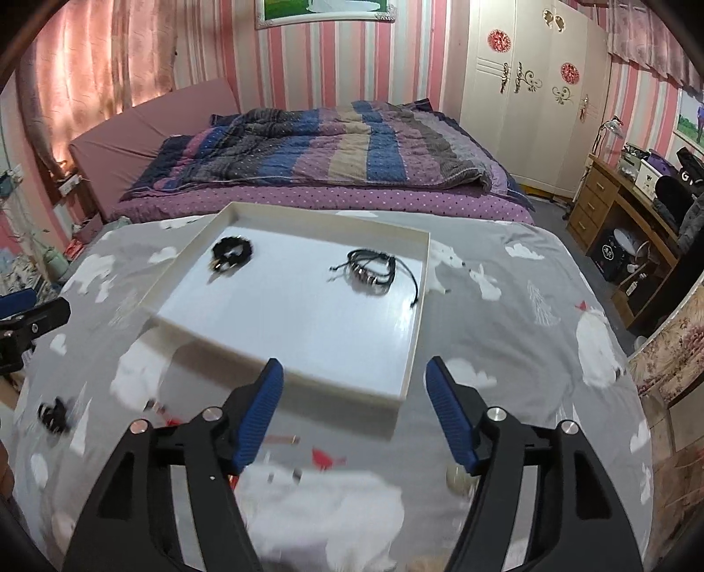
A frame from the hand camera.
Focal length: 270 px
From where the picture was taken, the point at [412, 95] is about 217.6 centimeters away.
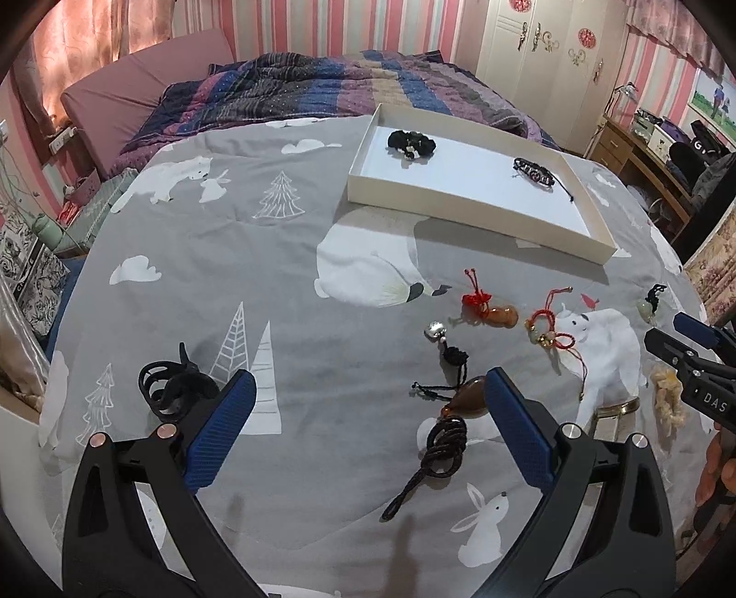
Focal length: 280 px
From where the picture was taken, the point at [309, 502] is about 13.5 centimeters away.
